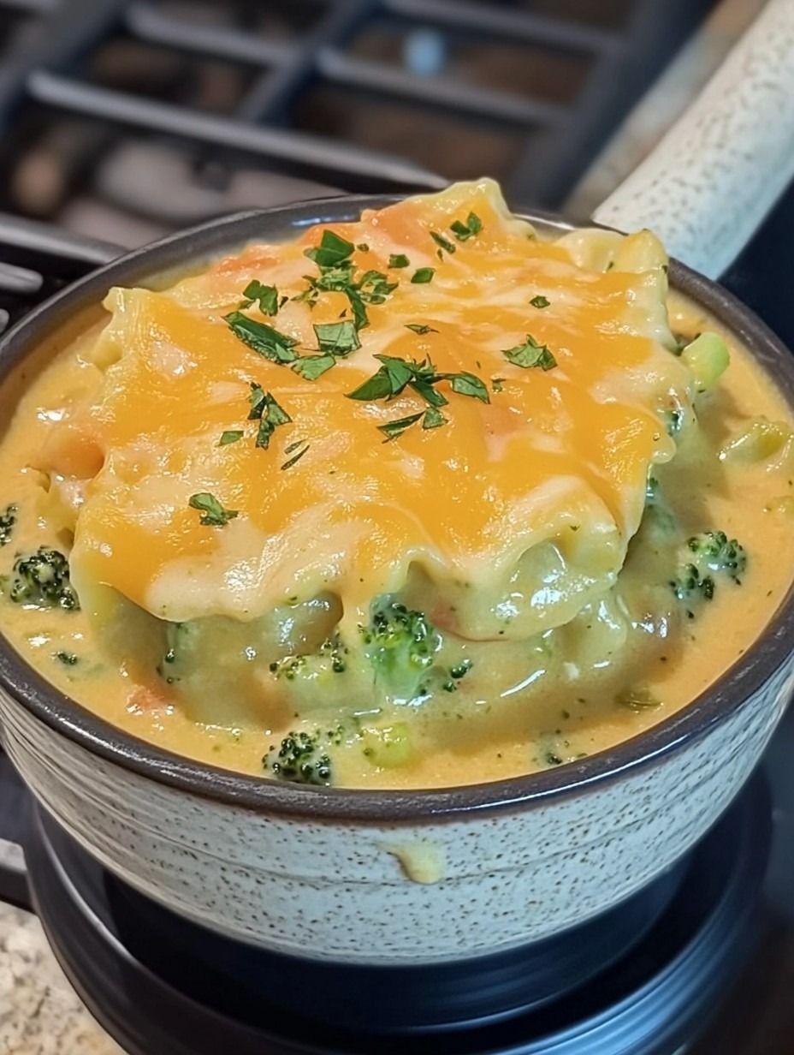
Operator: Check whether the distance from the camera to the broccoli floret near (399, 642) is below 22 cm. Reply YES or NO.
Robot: NO
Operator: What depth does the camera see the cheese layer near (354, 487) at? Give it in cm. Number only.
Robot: 39.6
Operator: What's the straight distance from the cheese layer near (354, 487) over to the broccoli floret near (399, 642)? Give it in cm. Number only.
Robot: 3.1
